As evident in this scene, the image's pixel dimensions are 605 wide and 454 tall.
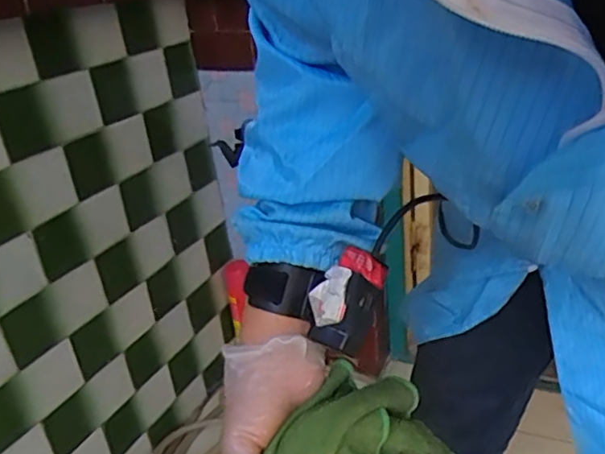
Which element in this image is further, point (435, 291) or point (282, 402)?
point (435, 291)

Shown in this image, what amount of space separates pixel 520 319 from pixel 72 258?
0.802 meters

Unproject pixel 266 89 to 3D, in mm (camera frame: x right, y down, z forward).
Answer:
(-23, -90, 406)

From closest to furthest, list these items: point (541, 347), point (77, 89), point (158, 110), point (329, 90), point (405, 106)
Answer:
point (405, 106), point (329, 90), point (541, 347), point (77, 89), point (158, 110)

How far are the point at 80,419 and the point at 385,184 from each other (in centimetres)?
89.6

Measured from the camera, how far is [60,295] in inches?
40.83

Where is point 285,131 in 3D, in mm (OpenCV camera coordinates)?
(-11, -62, 402)

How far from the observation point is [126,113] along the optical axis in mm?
1191

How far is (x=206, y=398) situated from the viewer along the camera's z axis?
4.325 feet

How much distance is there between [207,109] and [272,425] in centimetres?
109.9

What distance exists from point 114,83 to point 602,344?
3.191 feet

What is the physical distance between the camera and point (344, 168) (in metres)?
0.396

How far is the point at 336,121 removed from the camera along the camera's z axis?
397 mm

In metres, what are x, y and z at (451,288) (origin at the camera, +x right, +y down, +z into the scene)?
(0.151, 0.062, 0.598)

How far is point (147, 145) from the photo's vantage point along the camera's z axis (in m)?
1.253

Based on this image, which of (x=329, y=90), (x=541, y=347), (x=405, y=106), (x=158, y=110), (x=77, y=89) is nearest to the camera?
(x=405, y=106)

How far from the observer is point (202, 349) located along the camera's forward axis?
4.303 feet

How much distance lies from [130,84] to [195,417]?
69.6 centimetres

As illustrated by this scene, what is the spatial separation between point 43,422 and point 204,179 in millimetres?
613

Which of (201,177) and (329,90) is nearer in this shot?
(329,90)

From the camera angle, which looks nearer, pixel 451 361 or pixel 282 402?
pixel 282 402

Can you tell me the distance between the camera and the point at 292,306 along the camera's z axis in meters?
0.407

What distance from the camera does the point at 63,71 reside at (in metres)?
1.040
